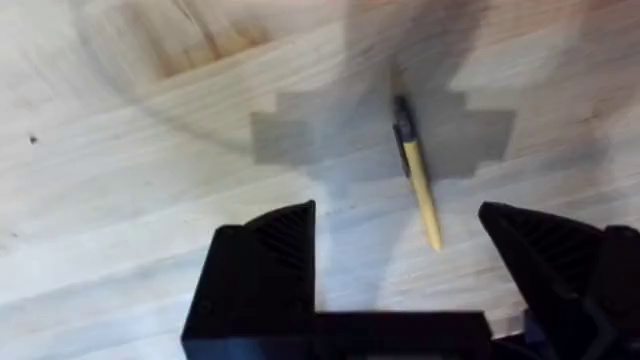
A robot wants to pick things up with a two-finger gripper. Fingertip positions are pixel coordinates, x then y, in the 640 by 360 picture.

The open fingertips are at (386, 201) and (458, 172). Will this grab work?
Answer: Yes

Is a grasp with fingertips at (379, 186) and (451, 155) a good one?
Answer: Yes

